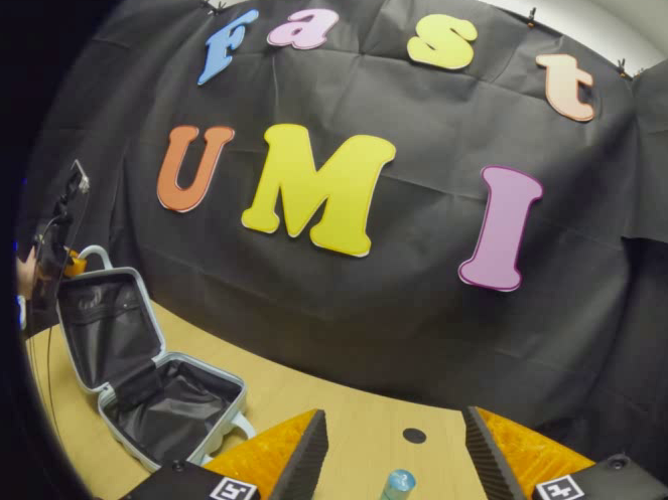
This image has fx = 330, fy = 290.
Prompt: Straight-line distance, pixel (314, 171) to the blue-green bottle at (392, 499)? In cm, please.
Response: 75.6 cm.

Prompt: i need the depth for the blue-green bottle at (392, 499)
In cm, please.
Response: 25.9 cm.

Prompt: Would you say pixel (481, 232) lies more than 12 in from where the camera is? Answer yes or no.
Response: Yes.

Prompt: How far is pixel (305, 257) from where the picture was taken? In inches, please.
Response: 30.2 in.

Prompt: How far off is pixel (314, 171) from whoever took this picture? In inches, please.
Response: 30.3 in.

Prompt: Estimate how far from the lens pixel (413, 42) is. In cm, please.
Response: 73.4 cm.

